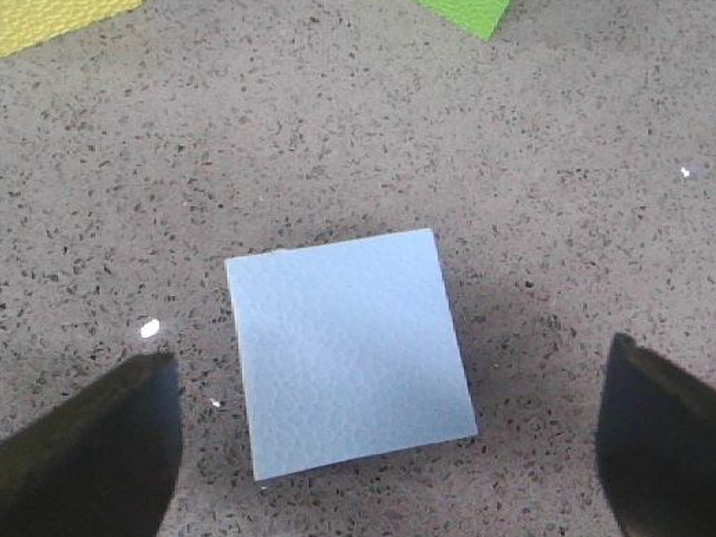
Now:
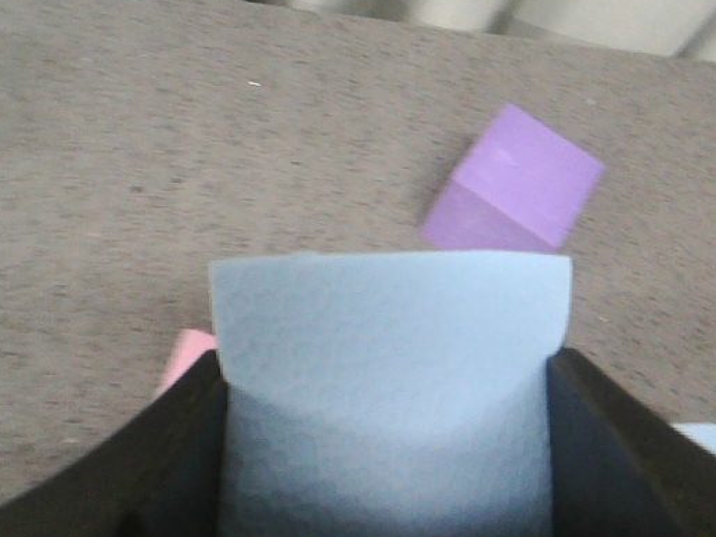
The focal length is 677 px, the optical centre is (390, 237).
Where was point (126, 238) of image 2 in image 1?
[704, 178]
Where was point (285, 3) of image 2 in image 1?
out of view
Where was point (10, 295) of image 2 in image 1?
[593, 203]
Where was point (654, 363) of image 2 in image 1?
out of view
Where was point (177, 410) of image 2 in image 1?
on the gripper
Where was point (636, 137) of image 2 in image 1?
out of view
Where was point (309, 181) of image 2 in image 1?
out of view
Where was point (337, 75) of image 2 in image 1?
out of view
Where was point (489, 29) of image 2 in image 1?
out of view
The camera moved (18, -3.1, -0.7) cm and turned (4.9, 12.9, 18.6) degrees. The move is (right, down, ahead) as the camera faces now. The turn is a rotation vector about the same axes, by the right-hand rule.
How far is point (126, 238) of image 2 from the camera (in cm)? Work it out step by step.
Match in image 1: (704, 178)
Lens distortion: small
Without the rotation = (704, 178) rotated by (-4.9, -12.9, -18.6) degrees = (511, 171)
Shift in x = 511 - 126 = 385 px
Pixels from centre = 511 - 390 = 121 px
Depth = (focal length · move right - pixels from centre · move ahead) / shift = (677 · 18 - 121 · (-0.7)) / 385 = (12186 - (-84.7)) / 385 = 12270.7 / 385 = 31.9 cm
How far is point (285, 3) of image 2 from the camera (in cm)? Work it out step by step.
Match in image 1: out of view, so can't triangulate
Depth by eye ≈ 43.2 cm
